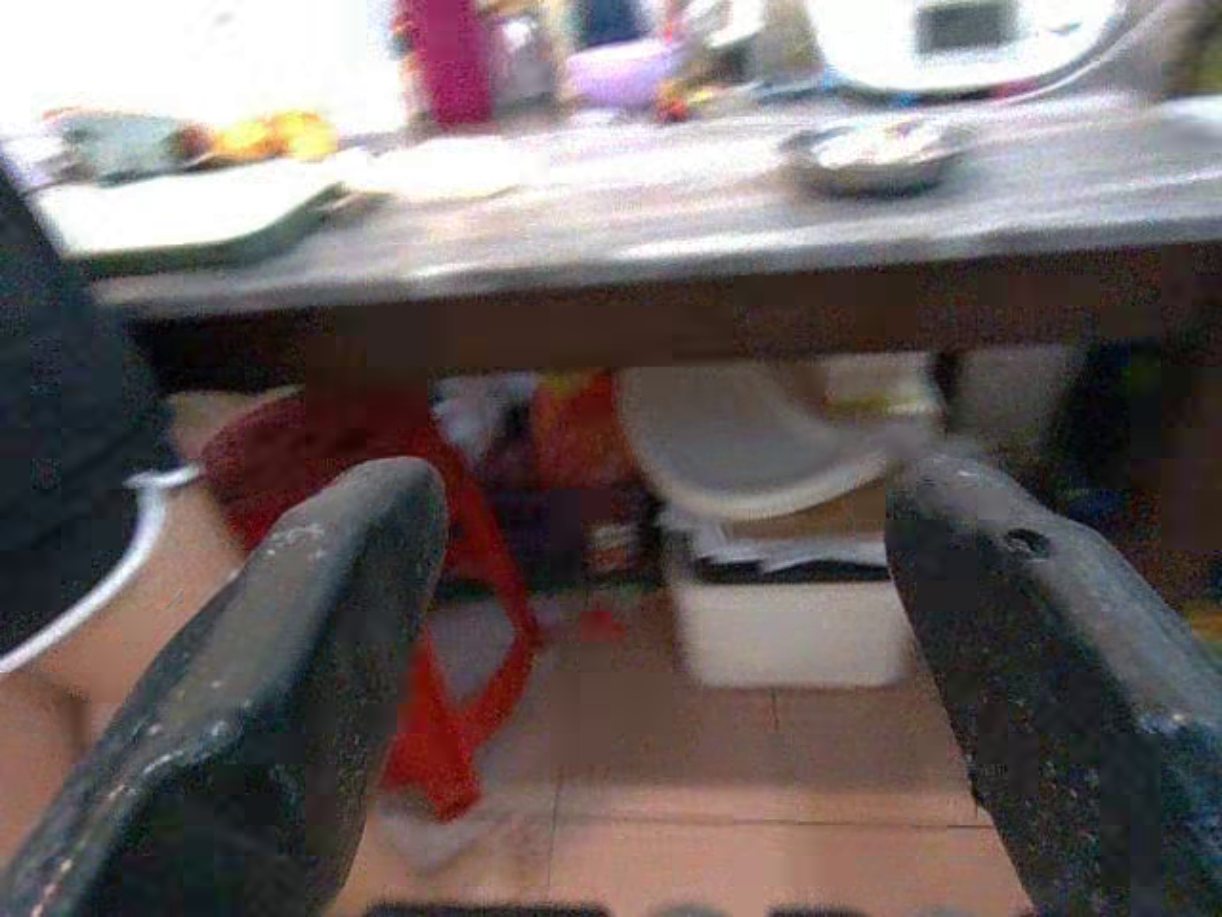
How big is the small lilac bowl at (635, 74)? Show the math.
Real span ≈ 12.3 cm
Edge pixels: (570, 84), (676, 68)
Span in pixels = sqrt((676 - 570)^2 + (84 - 68)^2) = 107 px
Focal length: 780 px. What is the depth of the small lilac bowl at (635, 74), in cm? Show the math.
Distance from the camera = focal length * real span / span in pixels = 780 * 12.3 / 107 = 89.7 cm
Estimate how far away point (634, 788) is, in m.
0.919
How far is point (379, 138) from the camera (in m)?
0.910
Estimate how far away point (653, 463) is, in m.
0.969
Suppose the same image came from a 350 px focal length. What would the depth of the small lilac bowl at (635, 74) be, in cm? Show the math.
Distance from the camera = focal length * real span / span in pixels = 350 * 12.3 / 107 = 40.2 cm
